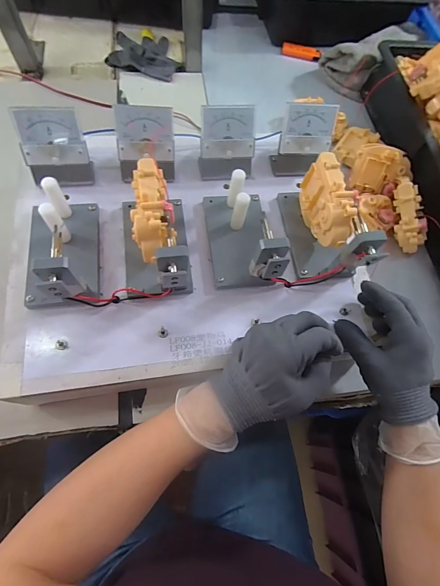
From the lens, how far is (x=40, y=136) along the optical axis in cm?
33.6

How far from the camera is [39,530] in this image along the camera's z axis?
0.238m

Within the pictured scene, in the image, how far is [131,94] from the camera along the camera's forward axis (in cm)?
55.3

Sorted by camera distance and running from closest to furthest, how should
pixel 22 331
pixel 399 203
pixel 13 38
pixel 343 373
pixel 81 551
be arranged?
pixel 81 551 → pixel 22 331 → pixel 343 373 → pixel 399 203 → pixel 13 38

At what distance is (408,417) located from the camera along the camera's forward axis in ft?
0.969

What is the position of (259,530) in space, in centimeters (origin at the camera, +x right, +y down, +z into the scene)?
(5.4, 32.4, 43.3)

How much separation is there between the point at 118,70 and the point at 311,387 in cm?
64.0

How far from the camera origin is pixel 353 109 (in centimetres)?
60.1

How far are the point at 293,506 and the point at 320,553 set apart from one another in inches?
28.26

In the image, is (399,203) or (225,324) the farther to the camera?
(399,203)

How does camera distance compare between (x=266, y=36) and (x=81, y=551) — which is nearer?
(x=81, y=551)

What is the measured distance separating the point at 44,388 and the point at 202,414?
14.9 cm

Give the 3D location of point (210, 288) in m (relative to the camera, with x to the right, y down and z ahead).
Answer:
(-0.011, -0.005, 0.349)

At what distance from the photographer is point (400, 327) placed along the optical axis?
30.4cm

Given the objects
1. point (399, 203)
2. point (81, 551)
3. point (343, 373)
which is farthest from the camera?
point (399, 203)

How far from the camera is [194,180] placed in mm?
406

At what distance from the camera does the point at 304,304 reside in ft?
1.161

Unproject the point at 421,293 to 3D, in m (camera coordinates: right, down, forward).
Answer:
(0.291, 0.000, 0.458)

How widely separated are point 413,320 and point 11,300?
396 mm

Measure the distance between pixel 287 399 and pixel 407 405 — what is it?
0.123 m

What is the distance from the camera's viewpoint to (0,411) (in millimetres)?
349

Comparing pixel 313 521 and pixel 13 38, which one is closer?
pixel 13 38

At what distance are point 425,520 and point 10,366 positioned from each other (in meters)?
0.406
